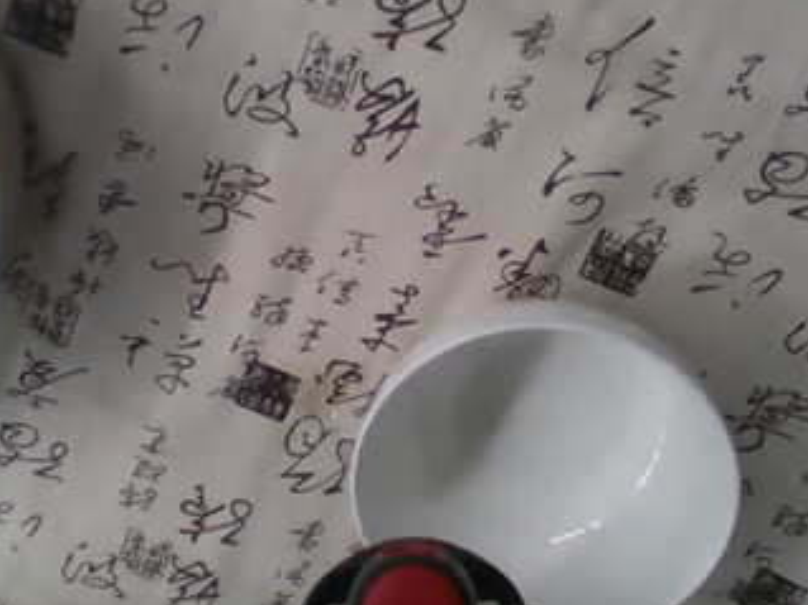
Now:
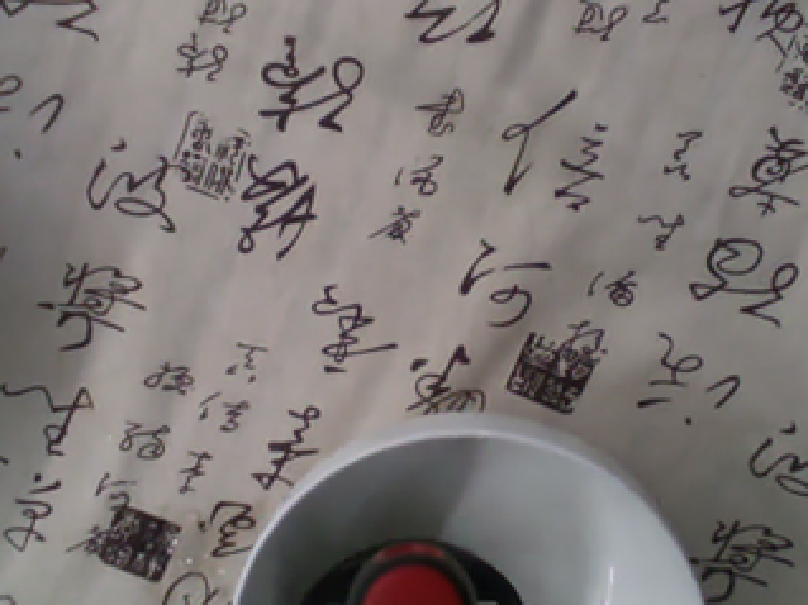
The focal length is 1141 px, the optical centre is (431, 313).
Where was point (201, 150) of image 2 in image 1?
[321, 66]
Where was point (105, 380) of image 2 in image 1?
[238, 259]
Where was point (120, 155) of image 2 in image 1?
[251, 69]
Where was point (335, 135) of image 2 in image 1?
[438, 55]
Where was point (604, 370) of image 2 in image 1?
[664, 261]
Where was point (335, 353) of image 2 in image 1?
[433, 241]
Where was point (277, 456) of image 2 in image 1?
[381, 325]
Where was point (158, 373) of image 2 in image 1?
[283, 254]
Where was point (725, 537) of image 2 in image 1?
[759, 400]
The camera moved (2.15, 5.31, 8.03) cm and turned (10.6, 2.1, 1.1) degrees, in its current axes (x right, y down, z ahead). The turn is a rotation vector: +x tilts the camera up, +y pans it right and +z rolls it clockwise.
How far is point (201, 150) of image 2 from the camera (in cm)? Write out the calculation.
Same point in image 1: (321, 66)
Lens distortion: small
Without the rotation = (321, 66) rotated by (-10.6, -2.1, -1.1) degrees = (279, 283)
Parallax in y = 283 - 150 = 133 px
Pixels from centre = 283 - 313 = -30 px
Depth = (focal length * move down - pixels from centre * move ahead) / parallax = (1141 * 5.31 - (-30) * 8.03) / 133 = (6058.71 - (-240.9)) / 133 = 6299.61 / 133 = 47.4 cm
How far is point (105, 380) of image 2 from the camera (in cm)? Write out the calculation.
Same point in image 1: (238, 259)
Lens distortion: small
Without the rotation = (238, 259) rotated by (-10.6, -2.1, -1.1) degrees = (194, 476)
Parallax in y = 476 - 380 = 96 px
Pixels from centre = 476 - 313 = 163 px
Depth = (focal length * move down - pixels from centre * move ahead) / parallax = (1141 * 5.31 - 163 * 8.03) / 96 = (6058.71 - 1308.89) / 96 = 4749.82 / 96 = 49.5 cm
